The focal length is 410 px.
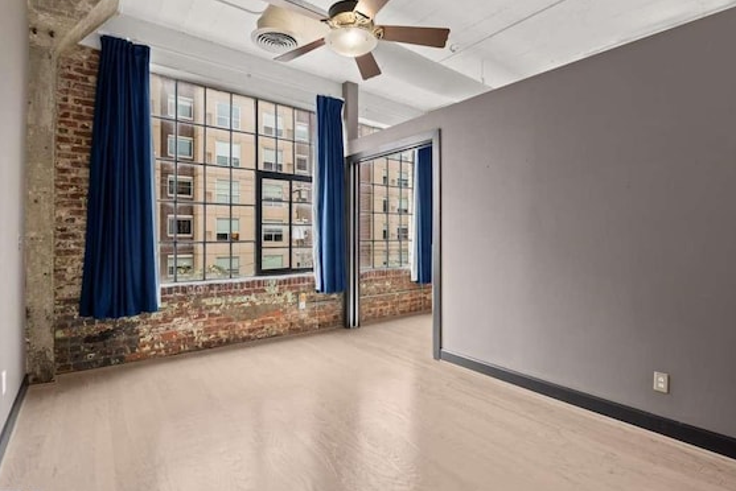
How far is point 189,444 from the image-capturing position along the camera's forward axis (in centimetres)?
245

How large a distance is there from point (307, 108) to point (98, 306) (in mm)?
3169

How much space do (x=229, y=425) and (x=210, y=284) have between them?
2.03 meters

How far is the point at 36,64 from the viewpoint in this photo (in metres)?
3.36

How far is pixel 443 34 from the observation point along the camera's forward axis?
8.45ft

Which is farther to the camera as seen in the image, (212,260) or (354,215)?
(354,215)

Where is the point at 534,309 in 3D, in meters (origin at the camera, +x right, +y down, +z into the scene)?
(1.32, 0.51, 3.20)

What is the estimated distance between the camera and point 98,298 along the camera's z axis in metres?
3.63

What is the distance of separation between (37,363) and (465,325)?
3.65 m

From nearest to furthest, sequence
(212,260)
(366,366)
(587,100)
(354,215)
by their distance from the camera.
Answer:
(587,100) < (366,366) < (212,260) < (354,215)

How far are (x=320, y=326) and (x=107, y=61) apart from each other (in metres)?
3.56

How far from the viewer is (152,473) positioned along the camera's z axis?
2.15m

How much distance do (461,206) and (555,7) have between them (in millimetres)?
1968

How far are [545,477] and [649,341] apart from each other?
1163 millimetres

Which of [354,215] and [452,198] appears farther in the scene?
[354,215]

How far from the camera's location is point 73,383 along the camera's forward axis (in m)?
3.44

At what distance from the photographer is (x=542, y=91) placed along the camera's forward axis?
10.2ft

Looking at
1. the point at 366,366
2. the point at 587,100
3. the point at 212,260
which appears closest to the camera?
the point at 587,100

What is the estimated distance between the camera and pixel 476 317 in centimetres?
367

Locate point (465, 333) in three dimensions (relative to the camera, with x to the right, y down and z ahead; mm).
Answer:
(910, 813, 3767)

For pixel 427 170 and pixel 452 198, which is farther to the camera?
pixel 427 170

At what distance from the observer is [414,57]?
14.8 feet

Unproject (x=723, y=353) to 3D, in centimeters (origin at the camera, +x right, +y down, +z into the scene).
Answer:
(202, 61, 227)
